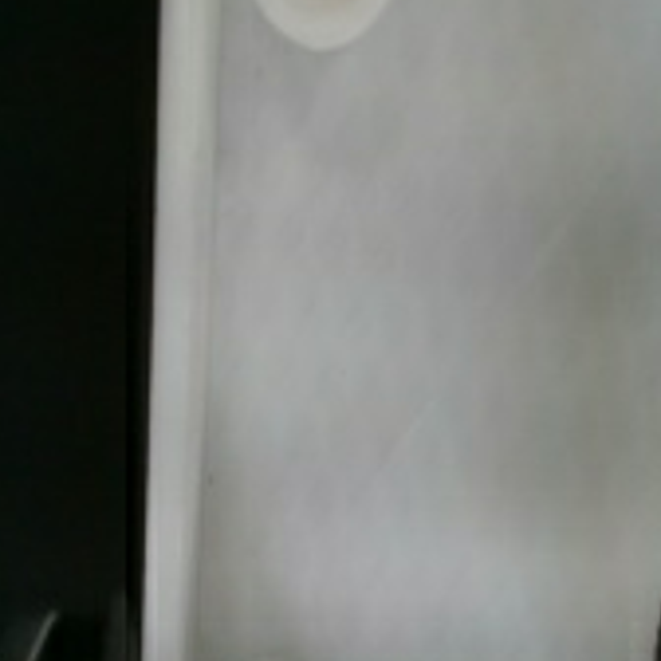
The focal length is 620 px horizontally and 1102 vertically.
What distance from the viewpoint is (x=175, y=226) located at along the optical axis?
0.115 meters

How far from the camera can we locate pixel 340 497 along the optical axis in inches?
5.81

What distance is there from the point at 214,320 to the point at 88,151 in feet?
0.109

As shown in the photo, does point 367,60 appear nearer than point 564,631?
Yes

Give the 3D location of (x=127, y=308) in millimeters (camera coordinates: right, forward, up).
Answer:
(-45, 141, 3)

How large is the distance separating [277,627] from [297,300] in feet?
0.151

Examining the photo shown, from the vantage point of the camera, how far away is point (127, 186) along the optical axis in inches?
5.41

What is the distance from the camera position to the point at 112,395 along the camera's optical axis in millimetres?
144

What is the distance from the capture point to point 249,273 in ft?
0.458

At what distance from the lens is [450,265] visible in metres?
0.140

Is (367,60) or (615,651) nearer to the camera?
(367,60)

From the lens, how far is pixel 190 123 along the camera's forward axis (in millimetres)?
113

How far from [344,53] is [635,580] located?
10.2cm

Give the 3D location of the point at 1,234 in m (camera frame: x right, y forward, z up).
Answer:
(-0.071, 0.138, 0.012)

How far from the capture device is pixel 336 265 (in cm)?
14.0

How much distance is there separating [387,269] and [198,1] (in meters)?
0.053

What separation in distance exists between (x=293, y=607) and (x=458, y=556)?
0.041m

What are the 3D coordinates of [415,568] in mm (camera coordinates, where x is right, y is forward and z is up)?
(21, 151, -33)

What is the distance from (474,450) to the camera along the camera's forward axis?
0.147 m
